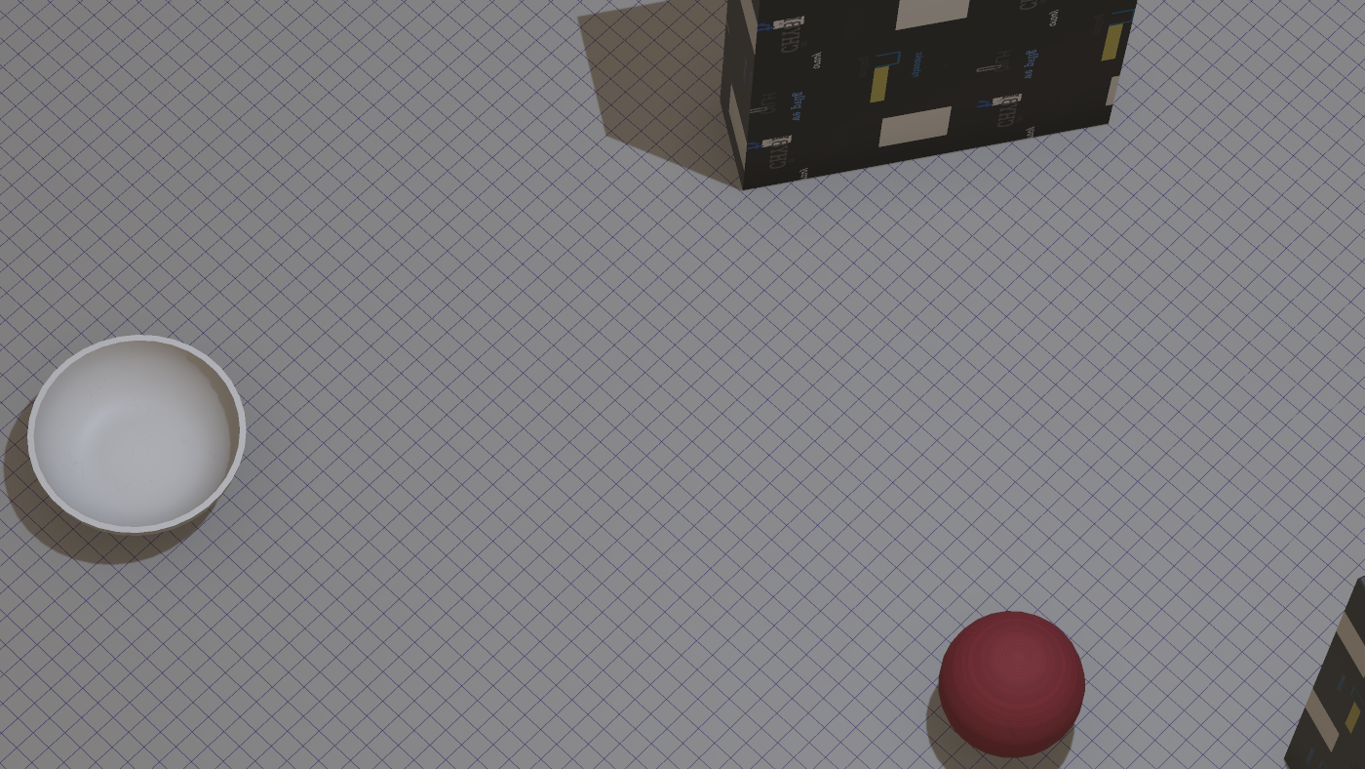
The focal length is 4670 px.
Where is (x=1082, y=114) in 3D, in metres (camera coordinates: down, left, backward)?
(-0.134, -0.199, -2.318)

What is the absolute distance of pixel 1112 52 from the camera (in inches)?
89.18

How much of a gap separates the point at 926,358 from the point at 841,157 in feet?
0.362

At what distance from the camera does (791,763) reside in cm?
218.3

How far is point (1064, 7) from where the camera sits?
2.213 metres

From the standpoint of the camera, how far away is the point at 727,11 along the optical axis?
7.375 ft

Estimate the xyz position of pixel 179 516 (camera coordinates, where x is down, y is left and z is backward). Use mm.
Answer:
(62, 236, -2193)

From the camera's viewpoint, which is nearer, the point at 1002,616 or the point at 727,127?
the point at 1002,616

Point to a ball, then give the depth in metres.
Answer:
[1011, 684], 2.133 metres

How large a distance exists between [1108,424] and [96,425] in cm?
48.8

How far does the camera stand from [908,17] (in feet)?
7.177

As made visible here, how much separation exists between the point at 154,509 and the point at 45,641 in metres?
0.082

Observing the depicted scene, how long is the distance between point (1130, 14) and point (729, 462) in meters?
0.288

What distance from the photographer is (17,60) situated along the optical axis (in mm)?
2331

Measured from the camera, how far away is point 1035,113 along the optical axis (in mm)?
2306

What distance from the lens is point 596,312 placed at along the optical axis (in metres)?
2.280
